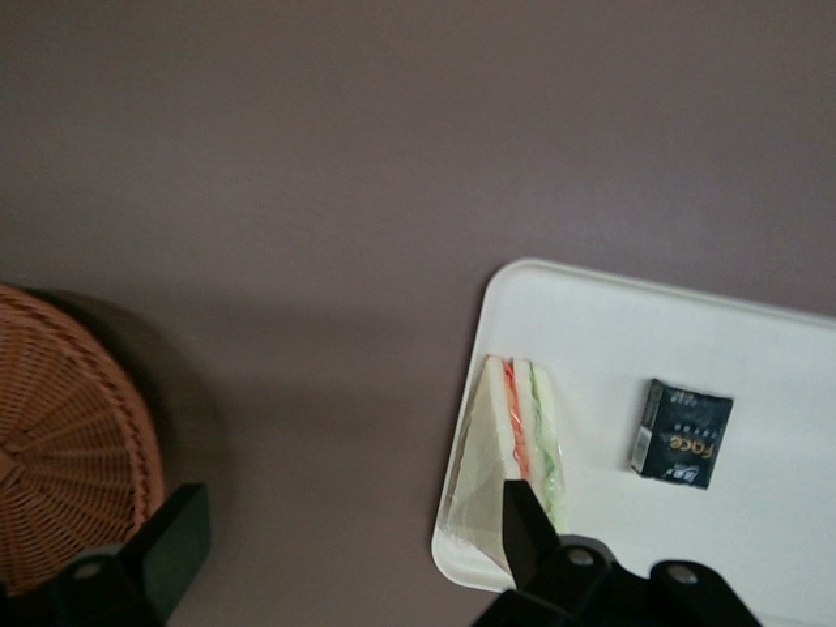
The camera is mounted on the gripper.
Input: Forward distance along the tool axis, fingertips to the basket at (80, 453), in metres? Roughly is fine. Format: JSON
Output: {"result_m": 0.22}
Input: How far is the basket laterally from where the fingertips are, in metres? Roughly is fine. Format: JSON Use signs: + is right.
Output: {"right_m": -0.25}
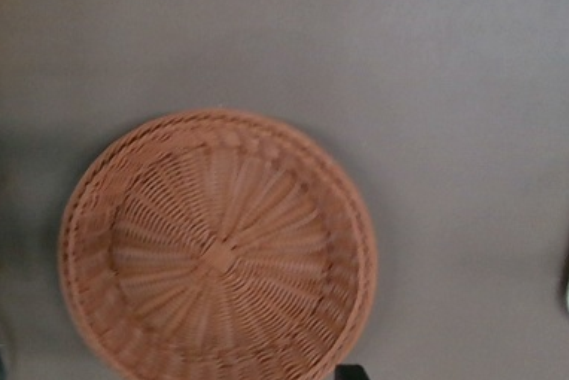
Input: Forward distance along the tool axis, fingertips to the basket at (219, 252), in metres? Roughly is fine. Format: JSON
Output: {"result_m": 0.40}
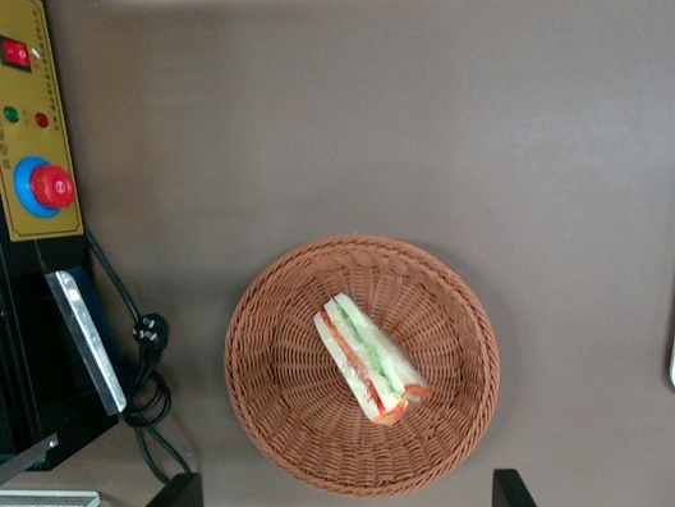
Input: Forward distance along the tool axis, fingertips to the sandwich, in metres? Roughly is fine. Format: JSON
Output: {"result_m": 0.29}
